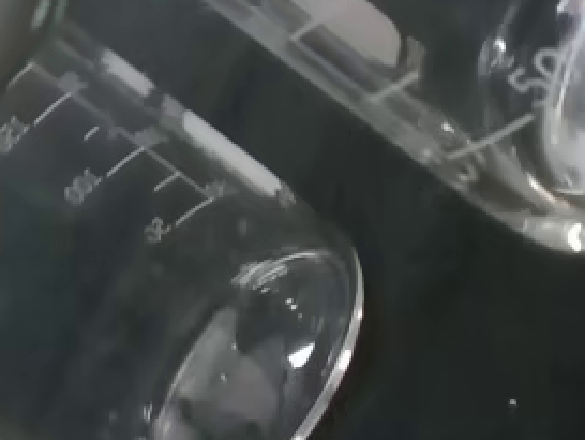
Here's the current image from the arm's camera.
real distance the spot at pixel (200, 372) to the spot at pixel (571, 247): 7.7 centimeters
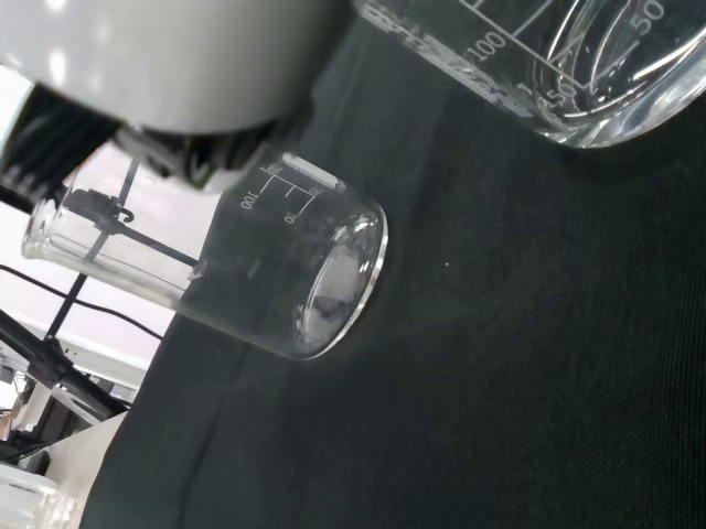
real distance the spot at pixel (71, 392) to the spot at pixel (311, 452): 50.1 centimeters
